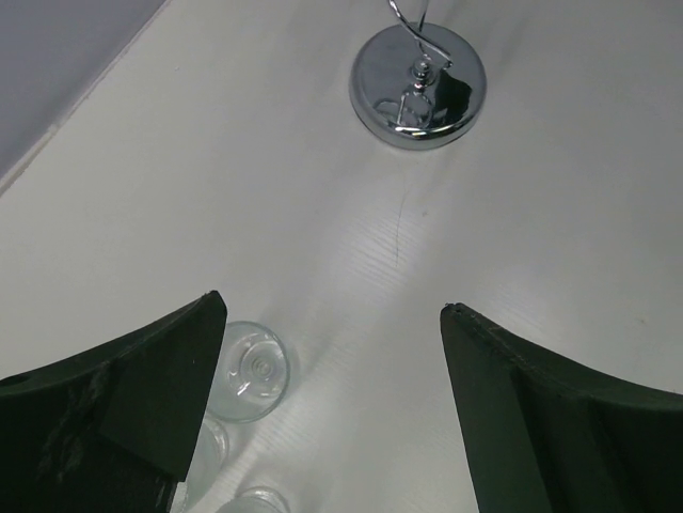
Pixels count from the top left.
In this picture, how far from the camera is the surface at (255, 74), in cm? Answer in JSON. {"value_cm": 46.3}
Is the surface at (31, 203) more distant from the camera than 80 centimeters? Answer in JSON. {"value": false}
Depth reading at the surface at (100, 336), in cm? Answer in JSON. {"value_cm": 39.8}
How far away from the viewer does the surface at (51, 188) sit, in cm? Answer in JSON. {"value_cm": 43.3}
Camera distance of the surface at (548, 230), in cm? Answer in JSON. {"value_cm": 42.1}
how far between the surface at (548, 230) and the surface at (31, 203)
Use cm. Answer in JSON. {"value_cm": 53.2}
